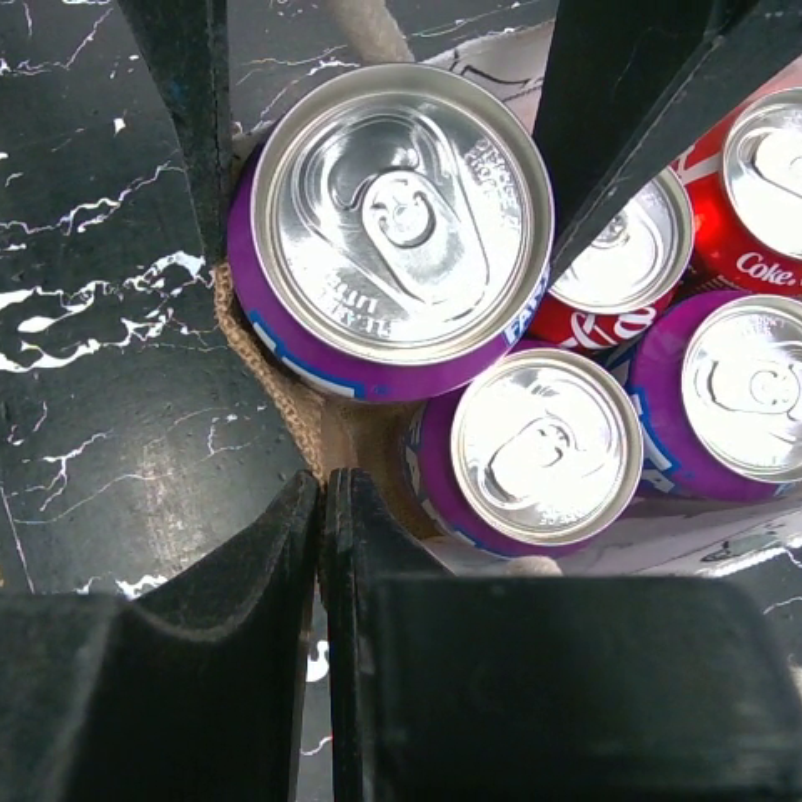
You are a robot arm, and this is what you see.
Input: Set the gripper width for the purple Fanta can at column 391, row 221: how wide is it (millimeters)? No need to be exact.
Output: 58 mm
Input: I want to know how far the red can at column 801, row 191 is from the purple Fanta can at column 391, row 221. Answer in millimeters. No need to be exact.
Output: 148 mm
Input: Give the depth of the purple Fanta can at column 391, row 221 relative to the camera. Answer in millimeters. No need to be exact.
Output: 119 mm
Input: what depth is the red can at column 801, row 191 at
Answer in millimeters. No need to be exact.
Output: 193 mm
